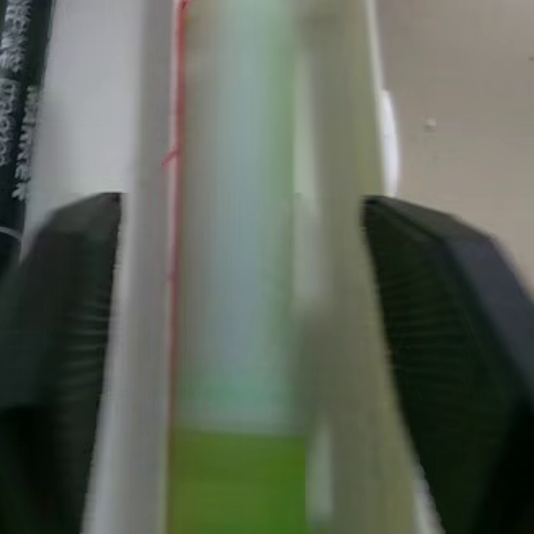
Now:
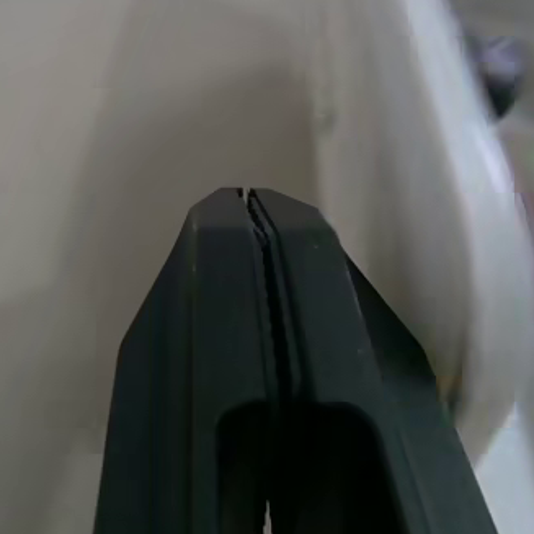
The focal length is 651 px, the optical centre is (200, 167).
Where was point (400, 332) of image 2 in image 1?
on the gripper
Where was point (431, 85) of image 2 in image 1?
moved
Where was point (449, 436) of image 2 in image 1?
on the gripper
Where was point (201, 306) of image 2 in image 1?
on the gripper
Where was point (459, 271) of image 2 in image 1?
moved
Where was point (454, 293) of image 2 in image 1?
moved
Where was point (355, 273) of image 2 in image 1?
on the gripper
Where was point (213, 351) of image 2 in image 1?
on the gripper
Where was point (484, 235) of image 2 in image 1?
moved
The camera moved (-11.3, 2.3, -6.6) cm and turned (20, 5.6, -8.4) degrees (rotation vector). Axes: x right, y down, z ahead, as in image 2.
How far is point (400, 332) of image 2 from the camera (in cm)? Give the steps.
Match in image 1: it moves with the camera, so can't triangulate
Depth ≈ 6.8 cm
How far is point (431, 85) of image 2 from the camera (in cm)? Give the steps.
Match in image 1: it moved, so can't triangulate
Depth ≈ 8.2 cm
